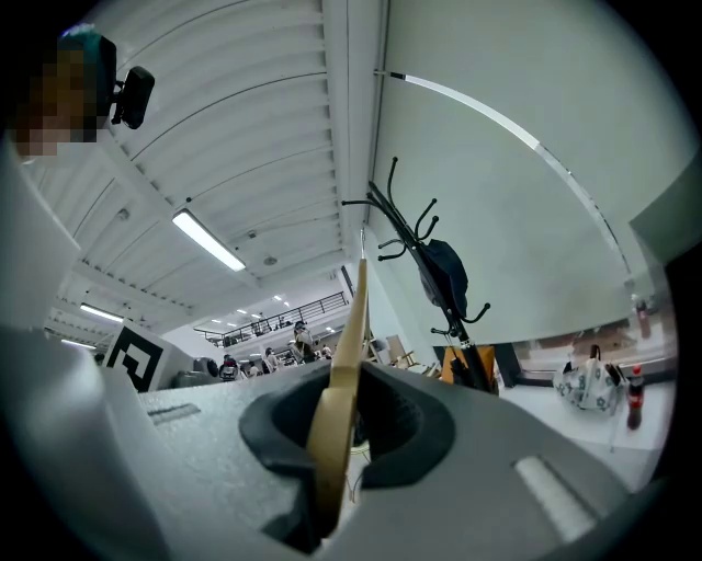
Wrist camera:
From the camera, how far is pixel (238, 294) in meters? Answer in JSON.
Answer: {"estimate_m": 3.08}
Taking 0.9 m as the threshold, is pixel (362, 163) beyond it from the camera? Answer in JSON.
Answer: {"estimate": true}
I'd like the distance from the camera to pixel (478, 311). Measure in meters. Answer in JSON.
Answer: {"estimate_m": 0.89}
